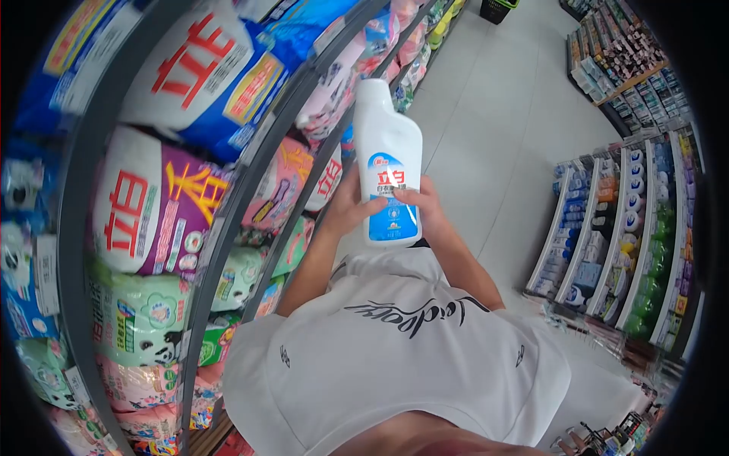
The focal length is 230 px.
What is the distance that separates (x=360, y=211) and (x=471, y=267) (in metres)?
0.227

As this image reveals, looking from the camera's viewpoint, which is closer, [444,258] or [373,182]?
[373,182]

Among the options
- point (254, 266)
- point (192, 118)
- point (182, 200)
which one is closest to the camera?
point (192, 118)

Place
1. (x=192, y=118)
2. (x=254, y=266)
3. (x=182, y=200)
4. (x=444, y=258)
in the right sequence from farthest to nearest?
1. (x=254, y=266)
2. (x=444, y=258)
3. (x=182, y=200)
4. (x=192, y=118)

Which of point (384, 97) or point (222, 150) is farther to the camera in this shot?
point (222, 150)

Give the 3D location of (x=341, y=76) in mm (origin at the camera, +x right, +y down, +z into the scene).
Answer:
(-34, -391, 483)

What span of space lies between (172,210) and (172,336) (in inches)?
10.86

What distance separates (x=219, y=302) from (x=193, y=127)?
56.3 centimetres

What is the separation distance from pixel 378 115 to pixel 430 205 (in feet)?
0.464

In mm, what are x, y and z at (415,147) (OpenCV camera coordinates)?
(82, -118, 297)

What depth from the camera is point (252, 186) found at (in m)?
0.411

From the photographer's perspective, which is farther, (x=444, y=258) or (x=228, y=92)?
(x=444, y=258)

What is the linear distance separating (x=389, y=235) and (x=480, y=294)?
0.707 feet

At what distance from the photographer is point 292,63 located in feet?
1.056

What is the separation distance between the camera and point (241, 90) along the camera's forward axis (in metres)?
0.270

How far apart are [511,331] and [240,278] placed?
0.677m

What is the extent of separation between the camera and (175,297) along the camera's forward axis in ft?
1.119

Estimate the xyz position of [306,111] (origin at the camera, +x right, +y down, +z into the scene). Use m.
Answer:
(-0.105, -0.266, 0.453)

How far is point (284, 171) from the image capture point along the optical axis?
54.5 centimetres

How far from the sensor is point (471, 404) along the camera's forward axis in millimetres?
144

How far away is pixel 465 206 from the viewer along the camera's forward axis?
4.952 feet

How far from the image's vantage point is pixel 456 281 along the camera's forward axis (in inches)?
16.02

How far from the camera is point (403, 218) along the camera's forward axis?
33.8cm
